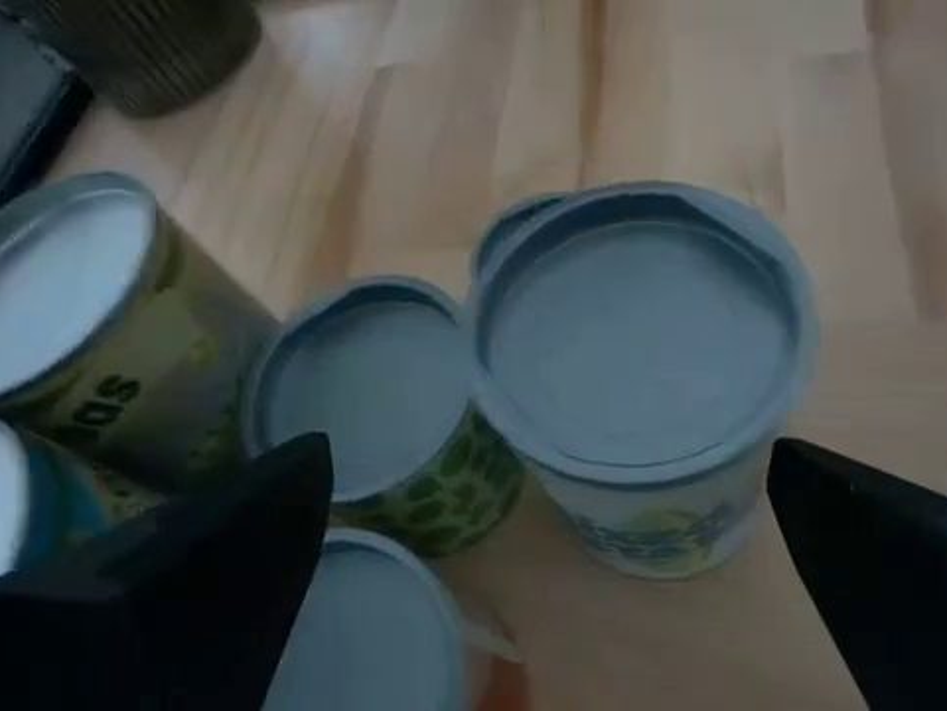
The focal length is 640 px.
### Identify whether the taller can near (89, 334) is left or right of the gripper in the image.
left

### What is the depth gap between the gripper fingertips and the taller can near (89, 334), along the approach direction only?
approx. 1.4 inches

